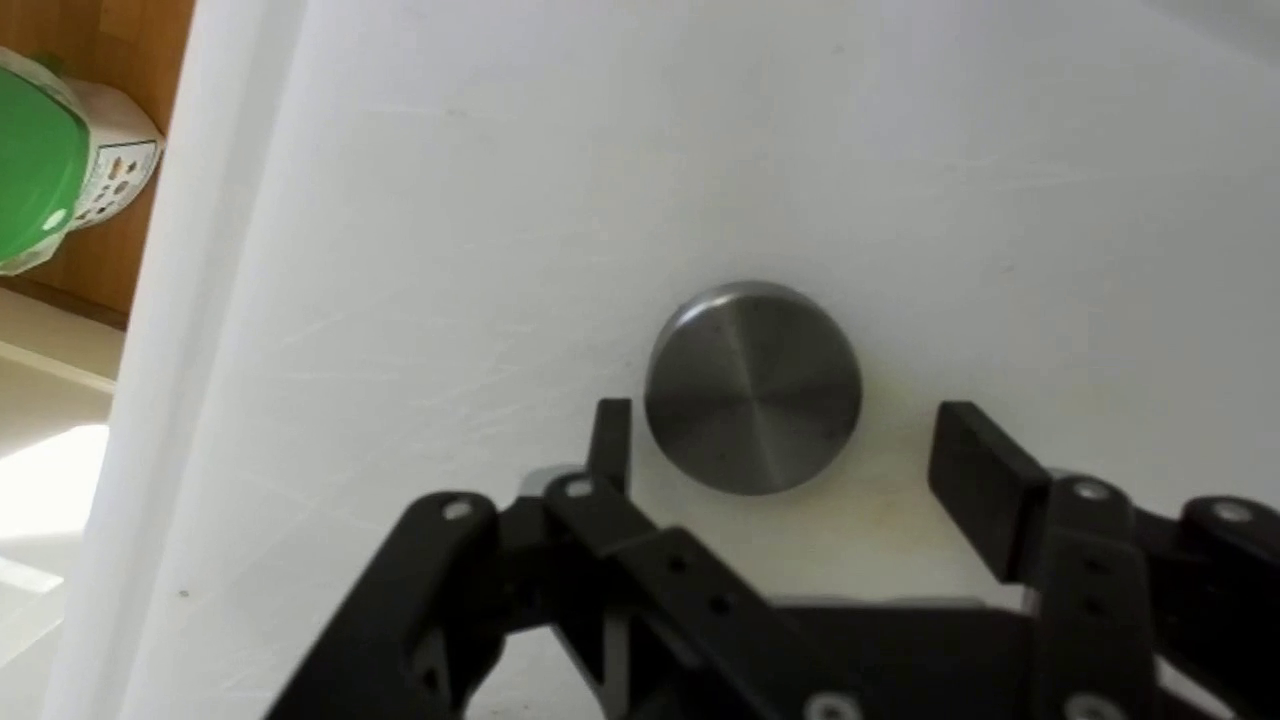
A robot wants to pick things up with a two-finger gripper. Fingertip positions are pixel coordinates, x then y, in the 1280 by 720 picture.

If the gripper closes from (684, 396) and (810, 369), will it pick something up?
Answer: No

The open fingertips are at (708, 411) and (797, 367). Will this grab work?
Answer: No

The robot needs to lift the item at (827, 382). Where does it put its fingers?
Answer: [[600, 419], [900, 344]]

